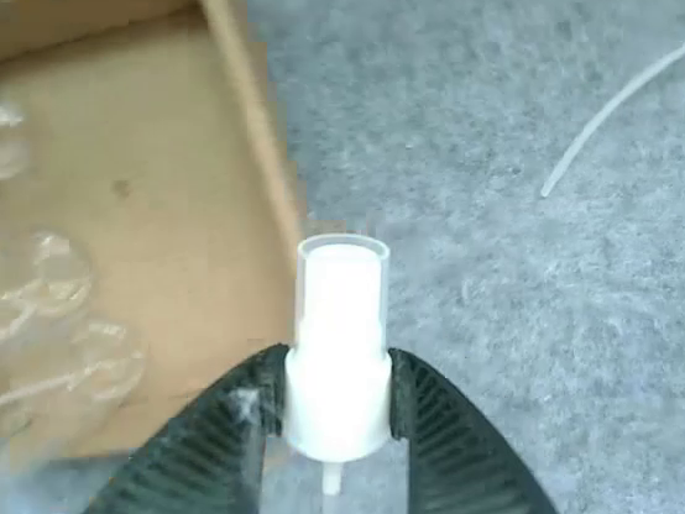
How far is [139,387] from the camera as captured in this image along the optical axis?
23.4 cm

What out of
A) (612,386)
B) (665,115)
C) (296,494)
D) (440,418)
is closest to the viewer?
(440,418)

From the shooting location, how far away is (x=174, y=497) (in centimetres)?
8.4

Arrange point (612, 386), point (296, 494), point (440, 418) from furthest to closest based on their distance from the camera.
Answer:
point (296, 494) > point (612, 386) > point (440, 418)

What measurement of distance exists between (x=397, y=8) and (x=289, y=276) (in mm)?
106

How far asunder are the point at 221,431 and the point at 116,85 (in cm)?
16.2

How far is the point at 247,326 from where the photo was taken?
22.5 centimetres

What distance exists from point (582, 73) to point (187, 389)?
19.5 centimetres

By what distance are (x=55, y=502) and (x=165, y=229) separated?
5.30 inches

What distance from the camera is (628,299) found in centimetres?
20.9

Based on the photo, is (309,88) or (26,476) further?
(26,476)

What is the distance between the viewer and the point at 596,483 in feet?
0.74

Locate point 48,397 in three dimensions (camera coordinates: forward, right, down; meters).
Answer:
(0.239, -0.123, 0.059)

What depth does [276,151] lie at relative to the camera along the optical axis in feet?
0.57

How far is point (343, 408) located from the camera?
0.358 ft

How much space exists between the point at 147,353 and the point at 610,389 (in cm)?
18.6

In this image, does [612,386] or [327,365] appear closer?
[327,365]

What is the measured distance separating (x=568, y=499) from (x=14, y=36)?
272 mm

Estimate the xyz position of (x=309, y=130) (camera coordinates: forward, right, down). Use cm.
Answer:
(20.9, -1.2, -4.7)

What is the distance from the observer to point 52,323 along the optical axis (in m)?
0.23

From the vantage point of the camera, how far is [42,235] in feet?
0.74

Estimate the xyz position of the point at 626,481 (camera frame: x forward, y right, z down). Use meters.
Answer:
(0.223, 0.115, 0.091)

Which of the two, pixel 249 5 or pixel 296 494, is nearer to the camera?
pixel 249 5
